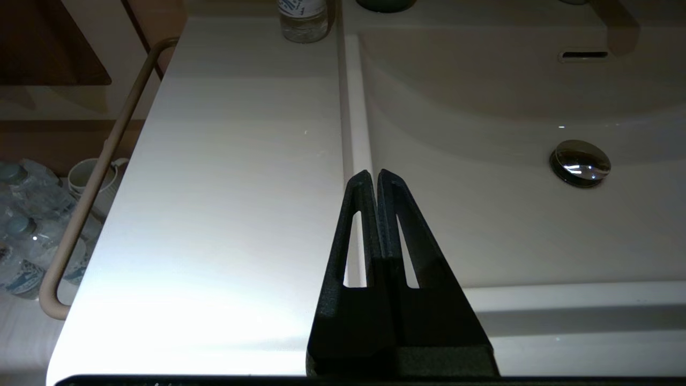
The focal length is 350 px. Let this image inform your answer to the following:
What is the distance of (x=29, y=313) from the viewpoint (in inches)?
26.43

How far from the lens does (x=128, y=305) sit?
10.27 inches

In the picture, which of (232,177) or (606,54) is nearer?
(232,177)

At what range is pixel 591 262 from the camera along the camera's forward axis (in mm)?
363

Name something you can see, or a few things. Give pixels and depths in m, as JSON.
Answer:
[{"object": "rail", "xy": [90, 192], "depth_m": 0.342}]

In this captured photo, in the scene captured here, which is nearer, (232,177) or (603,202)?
(232,177)

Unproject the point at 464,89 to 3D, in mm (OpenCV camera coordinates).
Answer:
(164, -146, 460)

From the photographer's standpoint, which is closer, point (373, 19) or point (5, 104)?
point (373, 19)

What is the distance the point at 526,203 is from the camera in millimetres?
412

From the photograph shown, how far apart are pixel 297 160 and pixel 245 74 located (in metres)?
0.156

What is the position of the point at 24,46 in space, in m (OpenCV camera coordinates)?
(-0.453, -0.217, 0.486)

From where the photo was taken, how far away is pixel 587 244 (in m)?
0.379

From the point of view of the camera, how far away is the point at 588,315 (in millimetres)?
228

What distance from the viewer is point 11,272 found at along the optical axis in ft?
1.989

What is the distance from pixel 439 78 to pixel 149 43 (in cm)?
44.8

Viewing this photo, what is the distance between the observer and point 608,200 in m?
0.419

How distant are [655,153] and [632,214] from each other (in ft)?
0.386

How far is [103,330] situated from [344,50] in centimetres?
34.6
